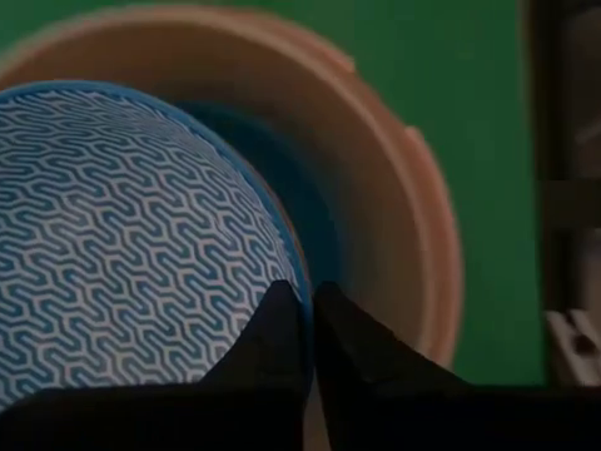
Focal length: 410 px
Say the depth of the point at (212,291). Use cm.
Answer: Roughly 13.1 cm from the viewpoint.
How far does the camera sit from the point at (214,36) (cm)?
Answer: Close to 15.9 cm.
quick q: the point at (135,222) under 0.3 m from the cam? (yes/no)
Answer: Yes.
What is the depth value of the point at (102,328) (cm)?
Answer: 13.3 cm, roughly.
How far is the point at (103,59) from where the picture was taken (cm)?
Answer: It's 16.5 cm away.
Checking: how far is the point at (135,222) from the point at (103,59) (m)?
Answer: Estimated: 0.081 m.
